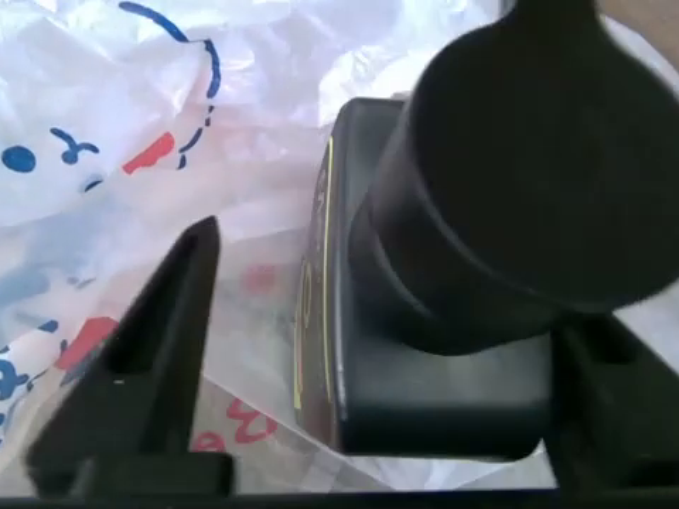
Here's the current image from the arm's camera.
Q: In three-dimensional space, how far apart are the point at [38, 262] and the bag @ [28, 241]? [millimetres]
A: around 8 mm
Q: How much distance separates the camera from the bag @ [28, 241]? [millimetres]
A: around 129 mm
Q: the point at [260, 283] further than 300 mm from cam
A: nope
